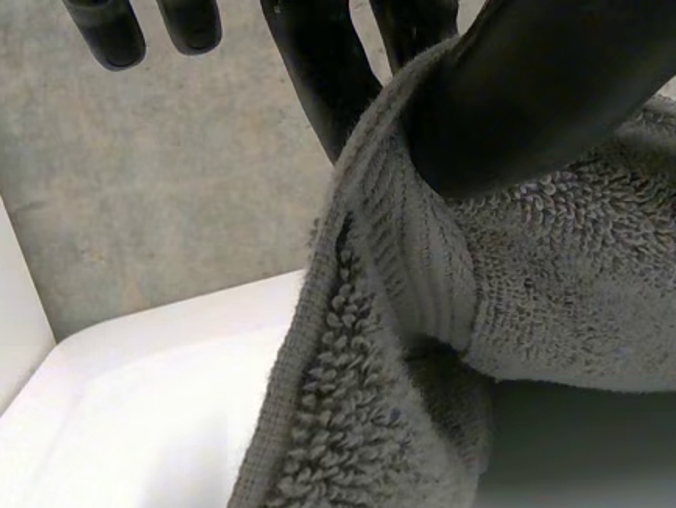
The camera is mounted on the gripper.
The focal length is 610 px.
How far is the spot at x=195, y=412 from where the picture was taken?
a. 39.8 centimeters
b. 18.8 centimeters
a. 39.8 centimeters
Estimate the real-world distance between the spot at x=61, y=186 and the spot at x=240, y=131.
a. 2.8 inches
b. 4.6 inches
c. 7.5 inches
c. 7.5 inches
